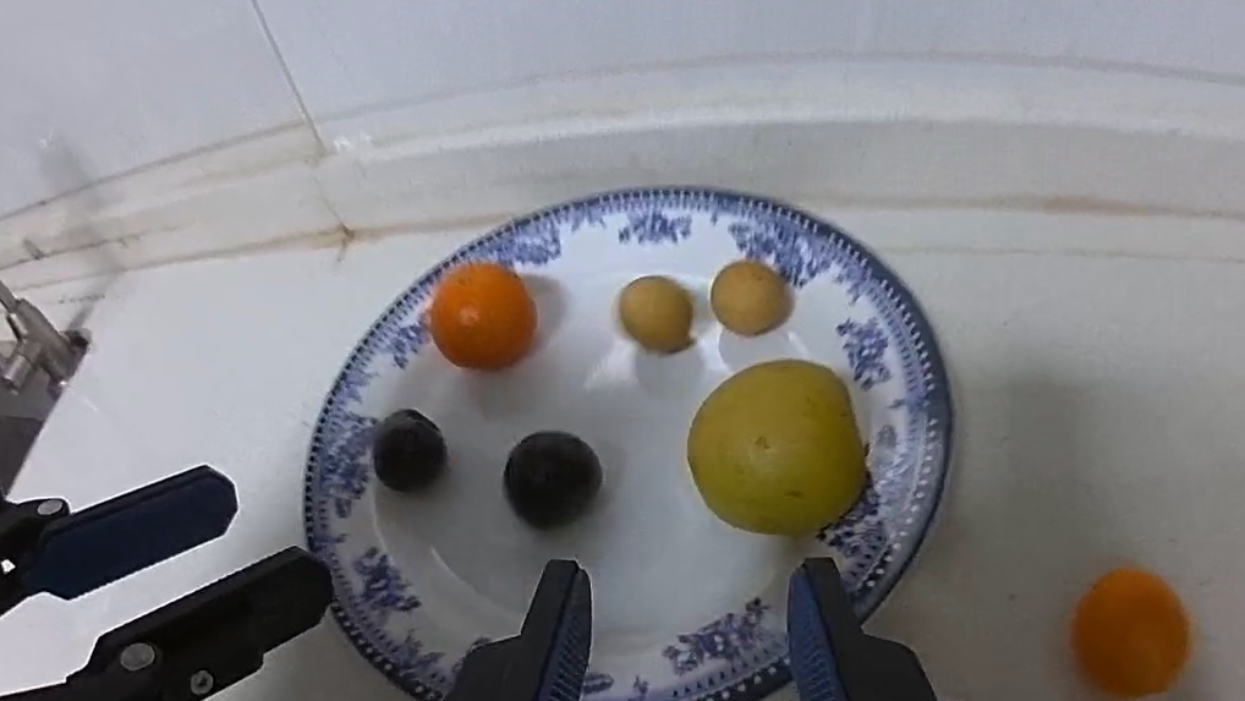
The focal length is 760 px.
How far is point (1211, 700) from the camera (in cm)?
15.9
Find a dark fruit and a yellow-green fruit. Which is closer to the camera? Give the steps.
Dark fruit: at (552, 477), depth ~ 21.4 cm
Yellow-green fruit: at (775, 450), depth ~ 18.6 cm
Depths: 18.6 < 21.4
Answer: yellow-green fruit
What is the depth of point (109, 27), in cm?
27.1
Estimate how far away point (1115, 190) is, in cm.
27.7
